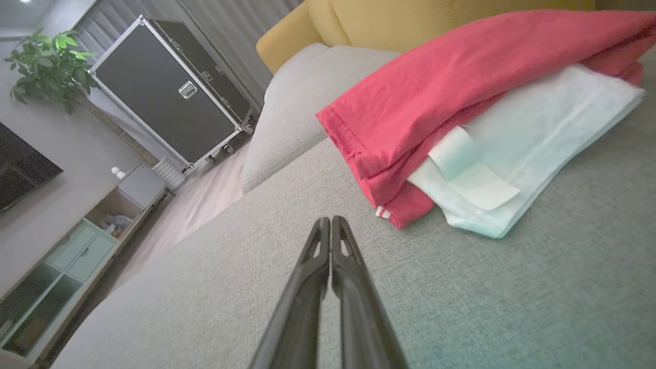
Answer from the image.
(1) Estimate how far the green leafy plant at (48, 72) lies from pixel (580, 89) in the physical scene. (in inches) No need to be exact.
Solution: 145
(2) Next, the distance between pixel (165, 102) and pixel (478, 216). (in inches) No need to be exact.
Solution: 113
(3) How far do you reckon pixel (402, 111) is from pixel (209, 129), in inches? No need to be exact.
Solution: 106
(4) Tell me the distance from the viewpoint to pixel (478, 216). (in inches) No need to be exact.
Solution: 6
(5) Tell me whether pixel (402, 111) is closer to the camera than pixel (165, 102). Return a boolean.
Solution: True
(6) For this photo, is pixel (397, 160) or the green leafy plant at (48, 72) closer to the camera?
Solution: pixel (397, 160)
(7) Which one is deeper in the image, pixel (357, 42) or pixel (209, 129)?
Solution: pixel (209, 129)
